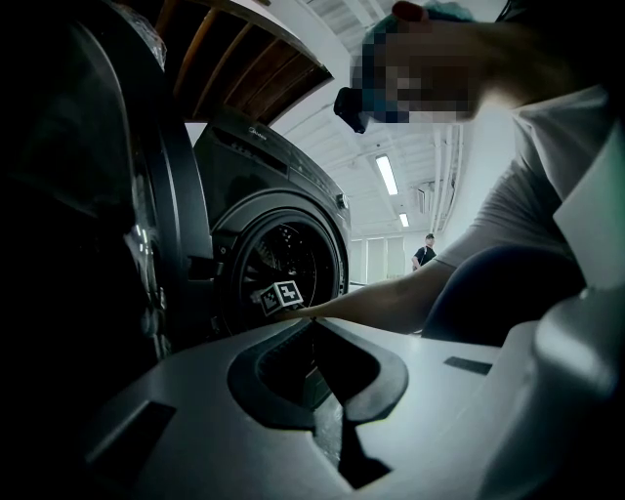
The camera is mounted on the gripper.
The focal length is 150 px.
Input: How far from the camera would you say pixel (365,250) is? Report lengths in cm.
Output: ~550.2 centimeters
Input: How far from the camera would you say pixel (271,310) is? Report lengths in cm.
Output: ~34.5 centimeters
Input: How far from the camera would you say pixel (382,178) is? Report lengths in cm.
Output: ~261.7 centimeters
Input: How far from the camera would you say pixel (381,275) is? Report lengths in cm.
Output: ~503.9 centimeters
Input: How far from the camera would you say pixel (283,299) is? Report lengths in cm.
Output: ~34.3 centimeters
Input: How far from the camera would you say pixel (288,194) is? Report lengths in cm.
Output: ~34.1 centimeters
